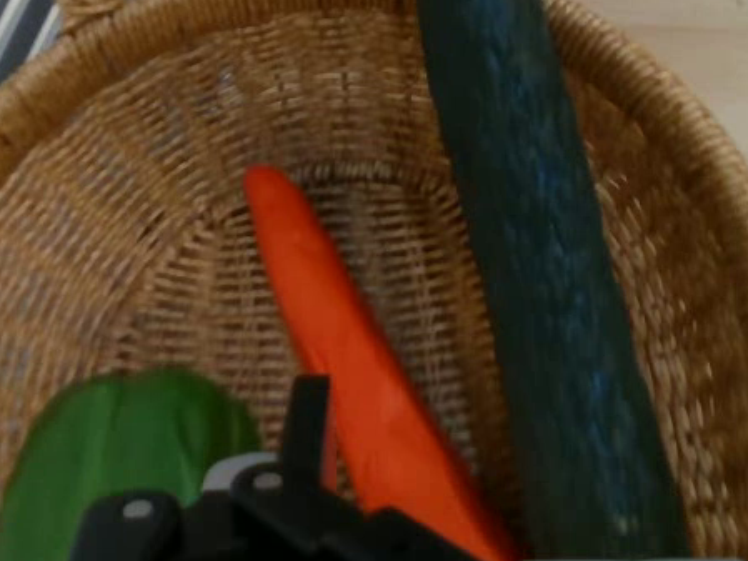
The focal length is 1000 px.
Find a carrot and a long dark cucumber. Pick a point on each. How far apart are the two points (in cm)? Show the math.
Carrot: pixel (405, 466), depth: about 28.8 cm
Long dark cucumber: pixel (598, 483), depth: about 23.8 cm
Difference in the image plane: about 4.4 cm
Depth difference = 28.8 - 23.8 = 5.0 cm
Straight-line distance = sqrt(difference in the image plane^2 + depth difference^2) = sqrt(4.4^2 + 5.0^2) = 6.7 cm
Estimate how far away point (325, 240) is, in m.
0.335
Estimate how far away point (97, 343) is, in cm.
35.0
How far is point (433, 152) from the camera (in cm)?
34.7
